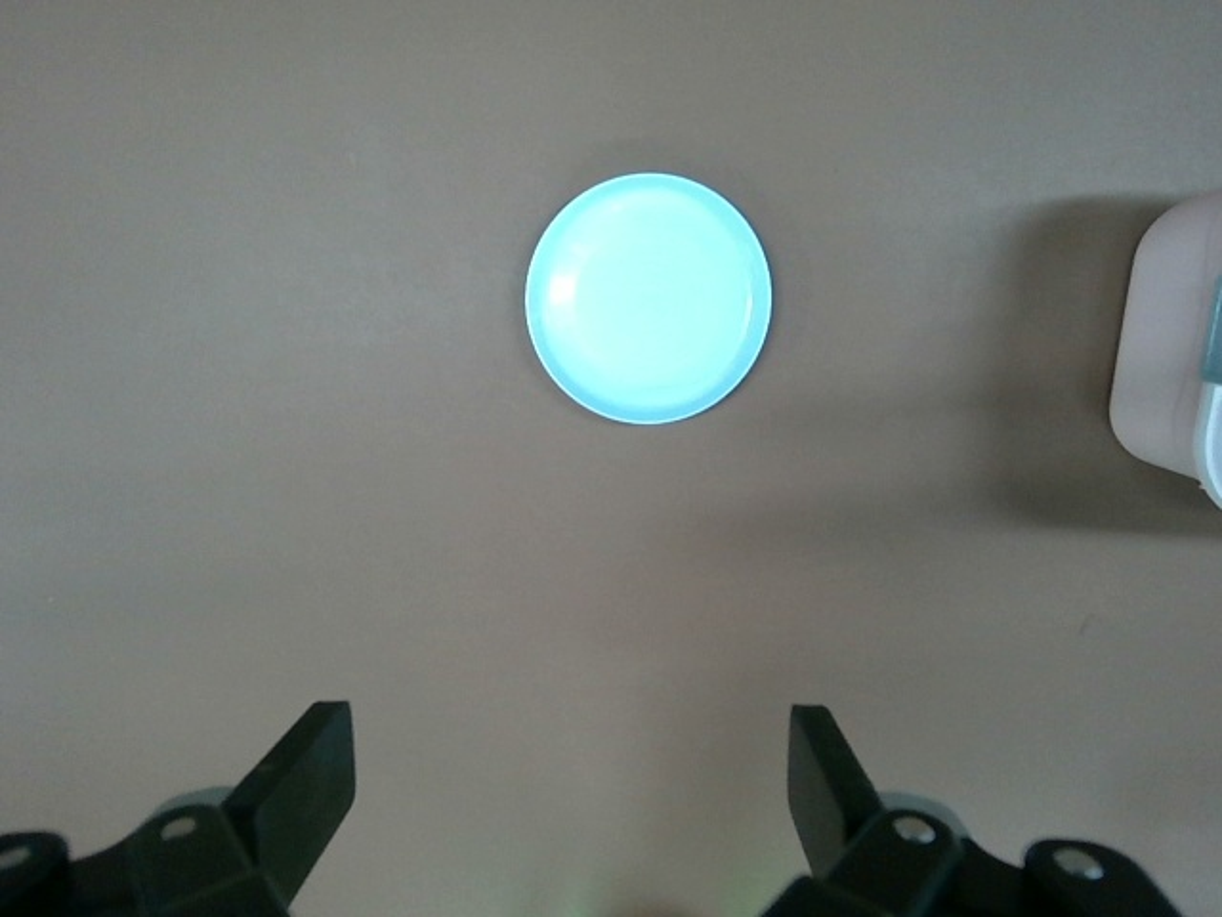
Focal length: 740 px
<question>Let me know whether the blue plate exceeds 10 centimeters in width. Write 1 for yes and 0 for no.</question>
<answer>1</answer>
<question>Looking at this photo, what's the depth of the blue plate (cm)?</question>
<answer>about 57.2 centimeters</answer>
